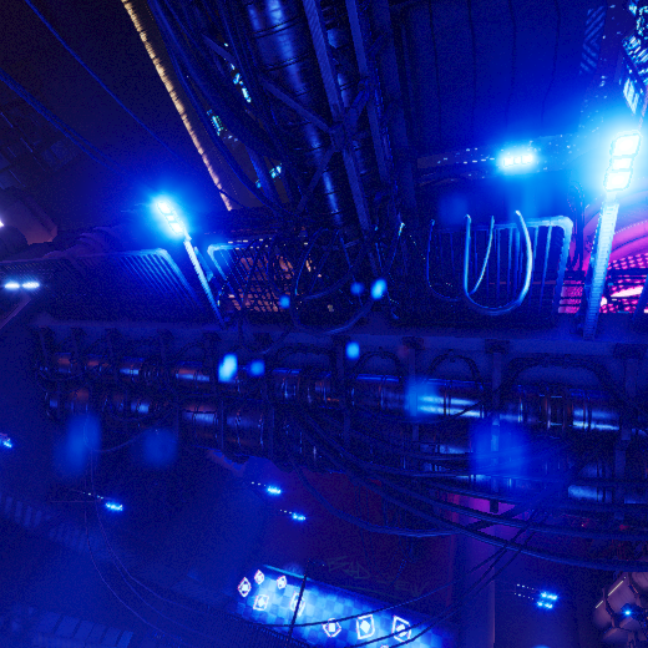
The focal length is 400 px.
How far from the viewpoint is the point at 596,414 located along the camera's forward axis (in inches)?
277

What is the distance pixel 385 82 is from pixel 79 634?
71.3 feet

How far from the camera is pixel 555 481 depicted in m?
7.28

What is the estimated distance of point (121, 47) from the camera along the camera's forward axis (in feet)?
230

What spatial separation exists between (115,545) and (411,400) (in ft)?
55.5

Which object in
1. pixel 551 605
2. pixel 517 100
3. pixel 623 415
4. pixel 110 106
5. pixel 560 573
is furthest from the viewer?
pixel 110 106

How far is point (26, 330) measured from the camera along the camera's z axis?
41.8 feet

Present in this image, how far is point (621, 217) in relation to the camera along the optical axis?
2734cm

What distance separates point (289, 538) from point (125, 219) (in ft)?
72.9

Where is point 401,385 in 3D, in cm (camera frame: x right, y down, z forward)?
(153, 123, 796)

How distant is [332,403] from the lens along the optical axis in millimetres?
8997

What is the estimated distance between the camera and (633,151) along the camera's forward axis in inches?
195

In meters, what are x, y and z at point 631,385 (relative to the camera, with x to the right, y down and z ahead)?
(4.94, 1.00, 6.57)

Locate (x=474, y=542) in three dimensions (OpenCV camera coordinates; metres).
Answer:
(8.94, 13.08, 24.13)

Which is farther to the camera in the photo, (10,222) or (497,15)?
(10,222)

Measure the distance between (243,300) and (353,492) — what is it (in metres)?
23.6

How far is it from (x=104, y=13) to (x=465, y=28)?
84.0 m

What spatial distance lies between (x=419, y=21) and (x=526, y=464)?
10.3 meters

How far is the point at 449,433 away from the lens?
8.52 m

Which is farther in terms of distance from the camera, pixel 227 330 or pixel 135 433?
pixel 135 433

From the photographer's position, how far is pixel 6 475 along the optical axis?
12.3 m

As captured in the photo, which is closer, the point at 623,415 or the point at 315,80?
the point at 623,415

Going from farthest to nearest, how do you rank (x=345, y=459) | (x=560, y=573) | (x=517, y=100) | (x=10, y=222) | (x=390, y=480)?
1. (x=10, y=222)
2. (x=560, y=573)
3. (x=517, y=100)
4. (x=345, y=459)
5. (x=390, y=480)
